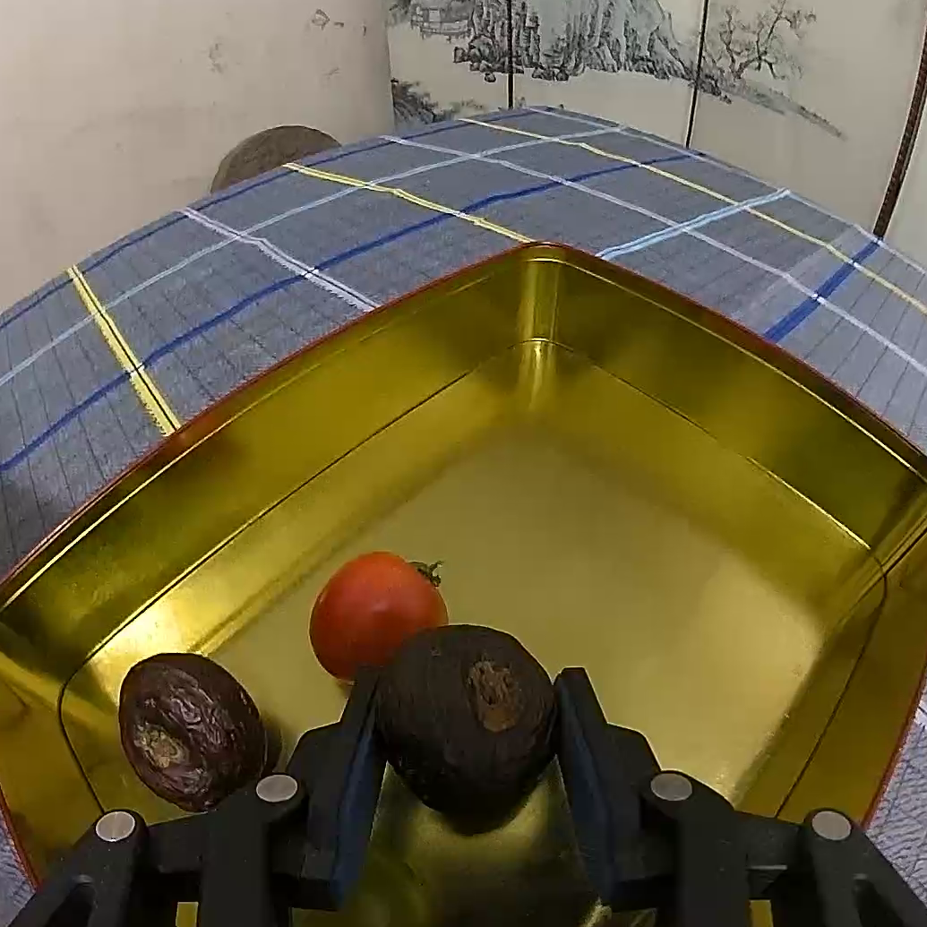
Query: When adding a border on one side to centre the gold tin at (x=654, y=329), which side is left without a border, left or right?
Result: Left
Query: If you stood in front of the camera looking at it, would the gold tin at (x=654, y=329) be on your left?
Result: Yes
